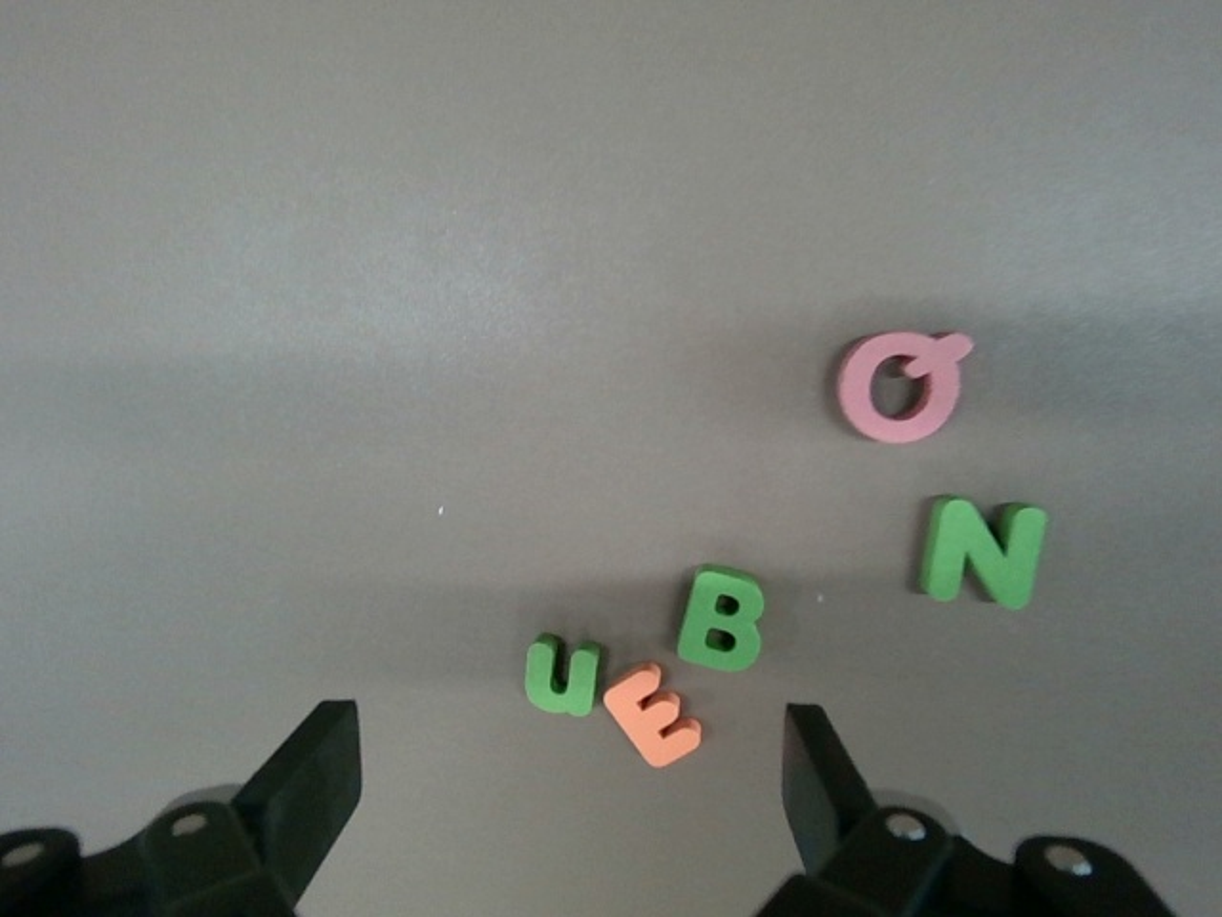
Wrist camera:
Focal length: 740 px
Determine the length of the green letter at pixel <718, 635>. Answer in a sentence.
Answer:
Taking its longest dimension, the green letter at pixel <718, 635> measures about 3.3 cm.
